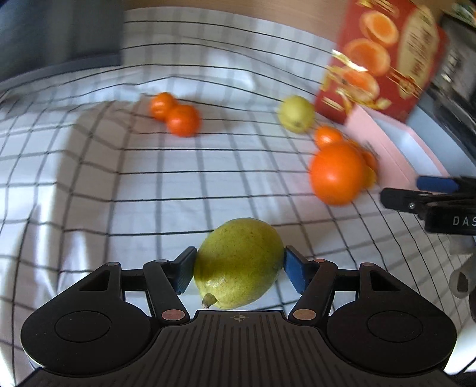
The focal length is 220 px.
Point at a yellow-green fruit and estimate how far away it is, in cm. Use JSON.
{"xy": [238, 262], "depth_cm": 11.4}
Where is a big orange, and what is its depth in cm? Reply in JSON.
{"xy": [338, 171], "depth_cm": 21.3}
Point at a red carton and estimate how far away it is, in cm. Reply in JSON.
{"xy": [387, 55], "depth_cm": 29.1}
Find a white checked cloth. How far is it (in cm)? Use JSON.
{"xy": [96, 183], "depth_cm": 19.4}
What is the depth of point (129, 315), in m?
0.055
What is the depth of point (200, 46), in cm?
30.0
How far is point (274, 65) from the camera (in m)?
0.385
